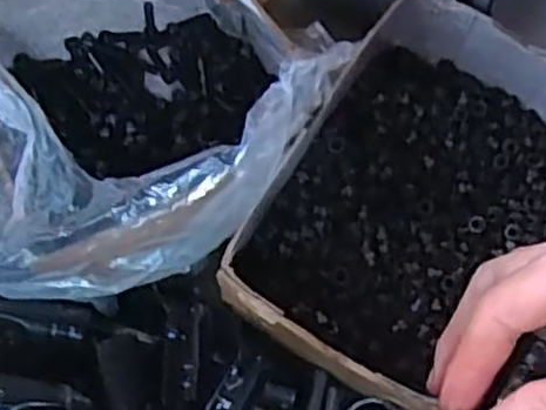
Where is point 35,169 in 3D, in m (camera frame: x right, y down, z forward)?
(-0.117, -0.017, 0.392)

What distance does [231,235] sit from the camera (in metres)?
0.423

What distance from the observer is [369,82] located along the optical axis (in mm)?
487

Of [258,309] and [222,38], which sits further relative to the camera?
[222,38]

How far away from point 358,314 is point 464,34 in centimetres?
17.3

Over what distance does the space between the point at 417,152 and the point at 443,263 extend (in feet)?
0.226

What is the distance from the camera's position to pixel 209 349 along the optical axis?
0.456 metres

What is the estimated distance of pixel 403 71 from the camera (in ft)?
1.636

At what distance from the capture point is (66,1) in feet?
1.610

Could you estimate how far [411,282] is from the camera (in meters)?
0.451

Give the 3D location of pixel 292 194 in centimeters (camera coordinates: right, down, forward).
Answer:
(1.1, -0.6, 45.9)

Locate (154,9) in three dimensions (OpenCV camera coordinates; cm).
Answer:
(-7.9, -12.9, 53.1)

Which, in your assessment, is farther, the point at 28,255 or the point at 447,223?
the point at 447,223

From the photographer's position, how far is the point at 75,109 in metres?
0.503

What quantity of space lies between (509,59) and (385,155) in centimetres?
8.9

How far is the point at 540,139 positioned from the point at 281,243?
6.65 inches

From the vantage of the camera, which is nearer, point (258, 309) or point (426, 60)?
point (258, 309)

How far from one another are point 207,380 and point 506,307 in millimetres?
214

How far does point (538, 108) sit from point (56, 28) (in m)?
0.302

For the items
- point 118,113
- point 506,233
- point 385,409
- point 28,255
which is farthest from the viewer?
point 118,113

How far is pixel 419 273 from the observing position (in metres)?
0.453

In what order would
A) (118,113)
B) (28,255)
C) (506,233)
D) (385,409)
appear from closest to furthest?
(385,409) < (28,255) < (506,233) < (118,113)

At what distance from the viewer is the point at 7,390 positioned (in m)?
0.386
